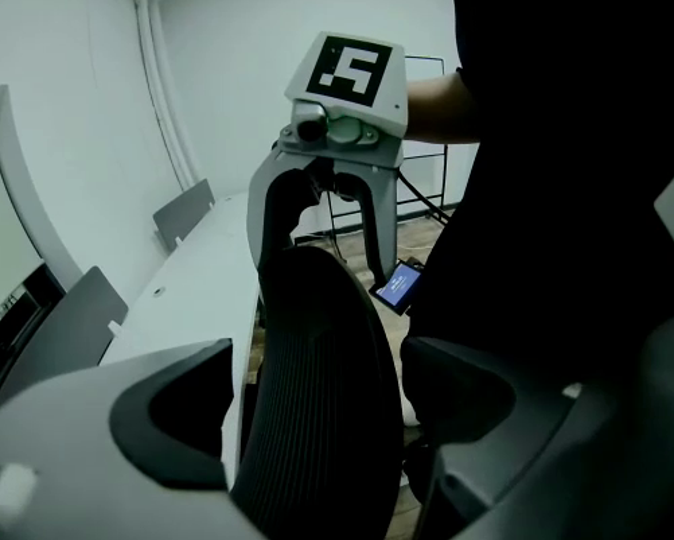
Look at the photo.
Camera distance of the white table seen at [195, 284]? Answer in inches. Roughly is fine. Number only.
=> 30
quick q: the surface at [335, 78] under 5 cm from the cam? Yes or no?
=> no
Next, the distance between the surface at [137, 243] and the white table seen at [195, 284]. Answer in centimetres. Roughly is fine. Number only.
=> 50
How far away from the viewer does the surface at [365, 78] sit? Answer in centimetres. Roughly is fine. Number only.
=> 11
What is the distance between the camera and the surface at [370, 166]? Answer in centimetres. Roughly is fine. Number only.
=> 15
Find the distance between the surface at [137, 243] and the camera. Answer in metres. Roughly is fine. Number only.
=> 0.79
